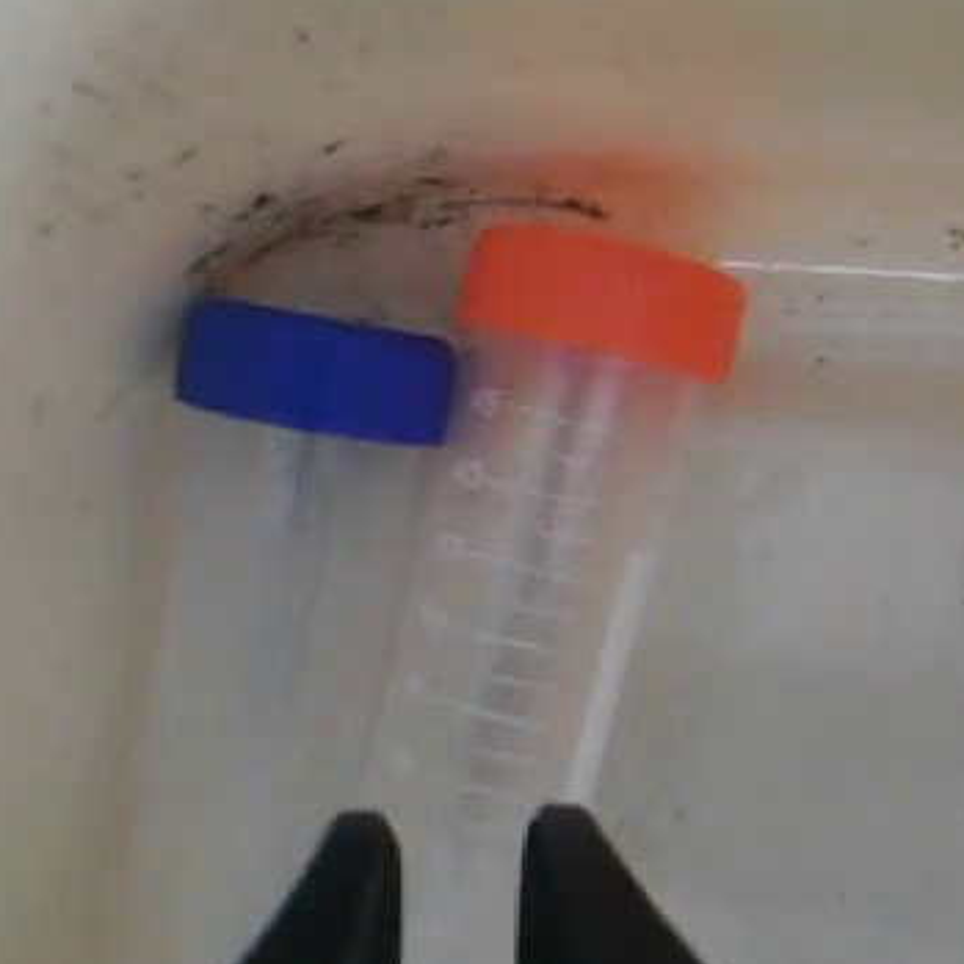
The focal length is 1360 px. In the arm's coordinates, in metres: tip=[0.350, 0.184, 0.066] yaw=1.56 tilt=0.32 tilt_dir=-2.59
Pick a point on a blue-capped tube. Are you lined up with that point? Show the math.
Blue-capped tube: at (307, 368)
Where the gripper would land: (533, 742)
Error right in the picture ≈ -0.028 m
Error up in the picture ≈ 0.049 m
Picture right, in the arm's axes = (cos(yaw), sin(yaw)) = (cos(1.56), sin(1.56)) = (0.011, 1.000)
Picture up, in the arm's axes = (-sin(yaw), cos(yaw)) = (-1.000, 0.011)
Move = error right × picture right + error up × picture up = -0.028 × (0.011, 1.000) + 0.049 × (-1.000, 0.011) = (-0.049, -0.027) m
Goal = tip + move = (0.350, 0.184) + (-0.049, -0.027) = (0.301, 0.157) m
Length of the move = √((-0.049)² + (-0.027)²) = 0.056 m
Lined up (within 0.02 m)? 0.056 ≥ 0.02, so no
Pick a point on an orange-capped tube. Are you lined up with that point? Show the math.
Orange-capped tube: at (540, 548)
Where the gripper would land: (533, 742)
Error right in the picture ≈ 0.000 m
Error up in the picture ≈ 0.027 m
Picture right, in the arm's axes = (cos(yaw), sin(yaw)) = (cos(1.56), sin(1.56)) = (0.011, 1.000)
Picture up, in the arm's axes = (-sin(yaw), cos(yaw)) = (-1.000, 0.011)
Move = error right × picture right + error up × picture up = 0.000 × (0.011, 1.000) + 0.027 × (-1.000, 0.011) = (-0.027, 0.000) m
Goal = tip + move = (0.350, 0.184) + (-0.027, 0.000) = (0.323, 0.184) m
Length of the move = √((-0.027)² + 0.000²) = 0.027 m
Lined up (within 0.02 m)? 0.027 ≥ 0.02, so no
